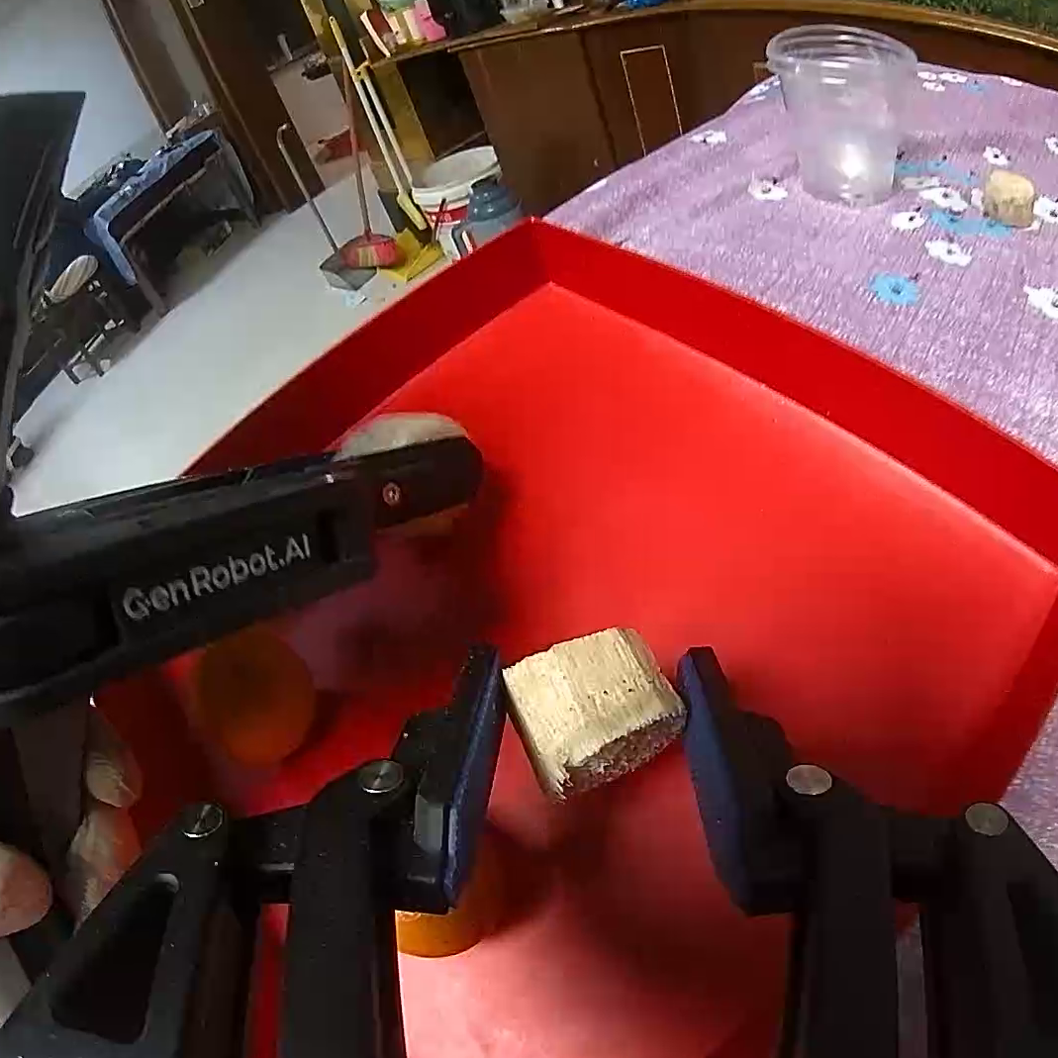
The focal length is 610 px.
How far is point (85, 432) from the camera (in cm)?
211.8
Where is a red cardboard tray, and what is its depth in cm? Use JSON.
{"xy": [702, 470], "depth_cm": 17.8}
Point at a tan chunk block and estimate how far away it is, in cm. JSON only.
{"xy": [597, 708], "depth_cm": 10.2}
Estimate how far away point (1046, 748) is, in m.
0.109
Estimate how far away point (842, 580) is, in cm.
14.8
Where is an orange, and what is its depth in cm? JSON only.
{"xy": [250, 685], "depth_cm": 13.3}
